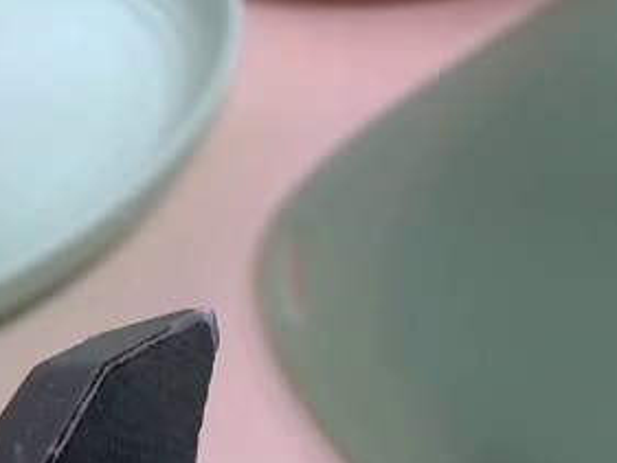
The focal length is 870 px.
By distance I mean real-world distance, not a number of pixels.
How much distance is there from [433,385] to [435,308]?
0.065 feet

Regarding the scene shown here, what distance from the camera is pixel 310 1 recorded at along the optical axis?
0.28 meters

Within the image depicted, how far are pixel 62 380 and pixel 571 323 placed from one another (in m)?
0.12

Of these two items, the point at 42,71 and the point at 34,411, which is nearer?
the point at 34,411

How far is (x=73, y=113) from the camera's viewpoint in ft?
0.80

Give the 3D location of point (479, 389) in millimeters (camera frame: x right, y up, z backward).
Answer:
(34, -32, -169)

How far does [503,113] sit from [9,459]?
0.18 meters

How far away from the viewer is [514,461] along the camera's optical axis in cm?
15.7

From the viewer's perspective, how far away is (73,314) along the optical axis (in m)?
0.20

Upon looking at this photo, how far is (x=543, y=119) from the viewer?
22.6cm

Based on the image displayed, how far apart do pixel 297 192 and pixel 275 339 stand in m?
0.04

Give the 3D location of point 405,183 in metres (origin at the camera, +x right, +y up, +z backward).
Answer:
(0.024, 0.012, -0.214)

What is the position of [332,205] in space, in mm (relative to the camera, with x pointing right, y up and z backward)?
(6, 6, -211)

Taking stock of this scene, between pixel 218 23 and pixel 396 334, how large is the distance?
11.1cm

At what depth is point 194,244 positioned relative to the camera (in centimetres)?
20.8

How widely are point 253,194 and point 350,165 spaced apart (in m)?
0.03

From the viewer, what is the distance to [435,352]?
17.7 centimetres

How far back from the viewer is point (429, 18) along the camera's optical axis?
267 mm

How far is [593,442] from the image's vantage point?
15.7 cm
